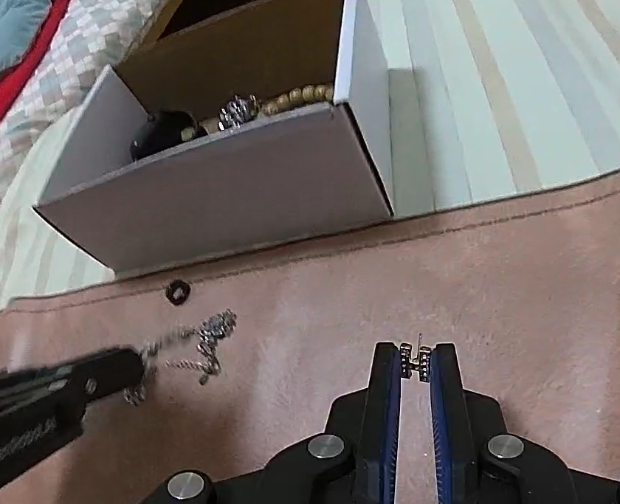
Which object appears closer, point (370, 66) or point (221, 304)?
point (370, 66)

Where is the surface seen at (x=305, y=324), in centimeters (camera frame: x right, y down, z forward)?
(-0.2, 3.0, 19.1)

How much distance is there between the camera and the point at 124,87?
0.28 meters

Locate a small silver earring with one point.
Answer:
(417, 359)

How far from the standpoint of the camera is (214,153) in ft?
0.56

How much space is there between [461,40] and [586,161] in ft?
0.40

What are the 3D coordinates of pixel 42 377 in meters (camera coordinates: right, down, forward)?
(-0.114, 0.050, 0.160)

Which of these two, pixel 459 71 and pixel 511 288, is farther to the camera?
pixel 459 71

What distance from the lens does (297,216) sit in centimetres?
20.1

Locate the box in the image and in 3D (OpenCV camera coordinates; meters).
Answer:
(240,198), at (-0.030, -0.023, 0.193)

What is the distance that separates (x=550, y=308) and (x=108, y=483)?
0.714ft

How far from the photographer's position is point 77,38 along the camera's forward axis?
58.0 cm

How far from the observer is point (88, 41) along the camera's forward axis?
0.57 meters

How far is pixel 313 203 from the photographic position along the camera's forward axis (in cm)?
19.4

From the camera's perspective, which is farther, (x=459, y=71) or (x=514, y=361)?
(x=459, y=71)

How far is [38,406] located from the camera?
12.5 centimetres

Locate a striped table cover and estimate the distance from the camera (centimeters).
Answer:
(528,71), 21.3 centimeters

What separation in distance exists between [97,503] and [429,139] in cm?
25.1

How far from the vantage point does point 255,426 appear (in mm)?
176

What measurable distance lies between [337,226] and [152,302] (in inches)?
4.32
